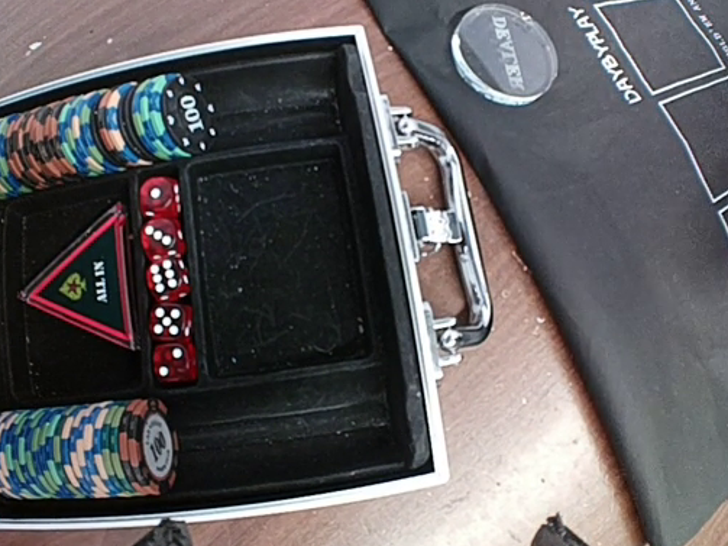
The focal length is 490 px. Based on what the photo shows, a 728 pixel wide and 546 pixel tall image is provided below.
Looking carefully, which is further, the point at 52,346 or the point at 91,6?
the point at 91,6

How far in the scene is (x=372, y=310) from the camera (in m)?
0.20

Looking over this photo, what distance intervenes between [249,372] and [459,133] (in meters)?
0.15

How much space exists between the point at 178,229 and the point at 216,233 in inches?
0.71

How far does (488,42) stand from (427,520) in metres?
0.25

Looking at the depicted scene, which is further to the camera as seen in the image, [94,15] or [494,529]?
[94,15]

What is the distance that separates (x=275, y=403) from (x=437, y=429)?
0.07 meters

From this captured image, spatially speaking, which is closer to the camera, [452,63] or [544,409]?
[544,409]

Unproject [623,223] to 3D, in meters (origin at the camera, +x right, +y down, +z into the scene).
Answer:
(0.139, -0.028, 0.237)

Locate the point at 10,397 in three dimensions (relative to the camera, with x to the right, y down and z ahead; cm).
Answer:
(-16.0, 5.4, 17.5)

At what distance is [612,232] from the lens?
0.23 meters

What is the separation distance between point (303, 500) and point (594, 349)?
0.506 feet

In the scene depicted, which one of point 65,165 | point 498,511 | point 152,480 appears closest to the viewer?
point 152,480

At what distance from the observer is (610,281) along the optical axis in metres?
0.23

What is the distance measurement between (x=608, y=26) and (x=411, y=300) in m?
0.23

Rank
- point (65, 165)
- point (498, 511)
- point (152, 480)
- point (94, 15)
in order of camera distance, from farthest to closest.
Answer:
point (94, 15), point (498, 511), point (65, 165), point (152, 480)

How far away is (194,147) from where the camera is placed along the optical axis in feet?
0.67

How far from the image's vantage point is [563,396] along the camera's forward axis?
0.721 feet

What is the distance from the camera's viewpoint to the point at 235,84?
215 mm

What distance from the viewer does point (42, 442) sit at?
15.5 cm

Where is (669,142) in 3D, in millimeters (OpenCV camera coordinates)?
(186, -82, 252)

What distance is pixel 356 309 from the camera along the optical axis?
21.2 cm

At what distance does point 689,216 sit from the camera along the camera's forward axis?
0.799 feet
